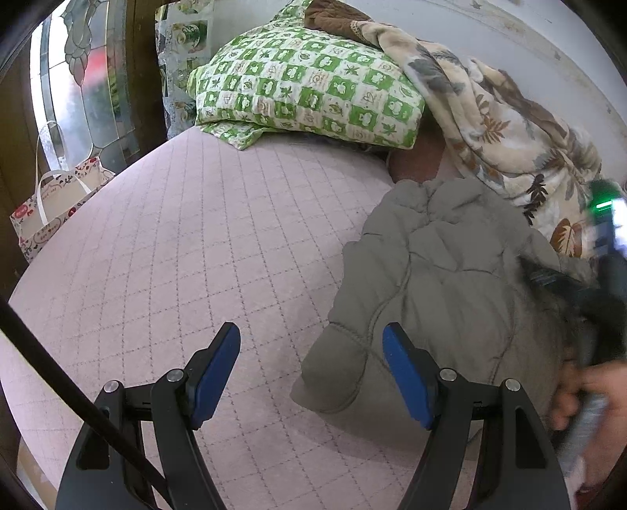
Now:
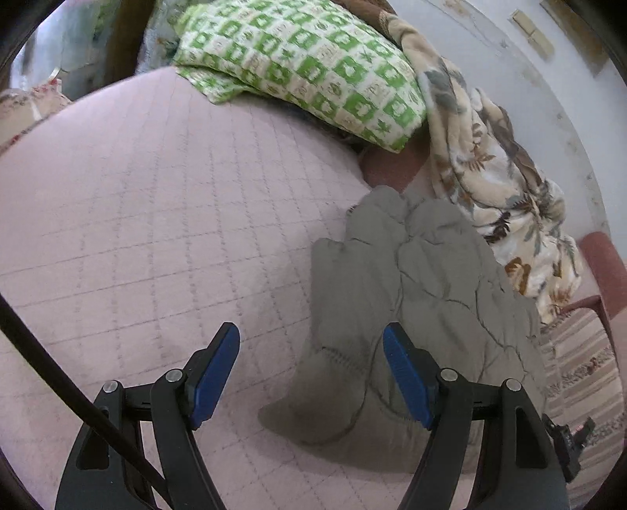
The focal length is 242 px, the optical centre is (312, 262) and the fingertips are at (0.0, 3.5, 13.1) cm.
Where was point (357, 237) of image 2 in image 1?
[368, 232]
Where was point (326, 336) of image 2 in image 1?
[333, 314]
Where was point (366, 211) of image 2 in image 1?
[382, 207]
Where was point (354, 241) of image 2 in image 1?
[365, 235]
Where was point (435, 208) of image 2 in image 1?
[452, 188]
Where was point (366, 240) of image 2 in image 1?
[377, 232]
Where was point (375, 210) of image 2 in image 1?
[391, 205]
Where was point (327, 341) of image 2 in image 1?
[332, 318]
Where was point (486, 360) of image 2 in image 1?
[511, 327]
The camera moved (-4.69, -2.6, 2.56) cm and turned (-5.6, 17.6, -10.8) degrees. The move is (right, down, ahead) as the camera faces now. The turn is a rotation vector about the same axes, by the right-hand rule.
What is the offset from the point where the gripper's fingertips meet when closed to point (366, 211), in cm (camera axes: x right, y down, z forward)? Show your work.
In image 1: (382, 207)
Lens distortion: small
Without the rotation = (382, 207) rotated by (5.6, -17.6, 10.8) degrees = (318, 192)
Parallax in x = 318 - 366 = -48 px
Pixels from centre = 318 - 312 = 6 px
Depth = (focal length * move right - pixels from centre * move ahead) / parallax = (242 * (-4.69) - 6 * 2.56) / (-48) = (-1134.98 - 15.36) / (-48) = -1150.34 / (-48) = 24.0 cm
Right of the camera ≈ 5.6 cm
Down from the camera ≈ -5.3 cm
From the fingertips = (right, down, depth) - fingertips = (5.6, -5.3, 24.0) - (0.0, 3.5, 13.1) = (5.6, -8.8, 10.9) cm
Between the fingers? no
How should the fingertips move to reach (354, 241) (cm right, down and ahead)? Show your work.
In image 1: (365, 235)
Lens distortion: small
Without the rotation = (365, 235) rotated by (5.6, -17.6, 10.8) degrees = (297, 215)
Parallax in x = 297 - 354 = -57 px
Pixels from centre = 297 - 312 = -15 px
Depth = (focal length * move right - pixels from centre * move ahead) / parallax = (242 * (-4.69) - (-15) * 2.56) / (-57) = (-1134.98 - (-38.4)) / (-57) = -1096.58 / (-57) = 19.2 cm
Right of the camera = (x - centre x) * depth / focal length = (354 - 312) * 19.2 / 242 = 3.3 cm
Down from the camera = (y - centre y) * depth / focal length = (241 - 262) * 19.2 / 242 = -1.7 cm
From the fingertips = (right, down, depth) - fingertips = (3.3, -1.7, 19.2) - (0.0, 3.5, 13.1) = (3.3, -5.2, 6.1) cm
Between the fingers? no
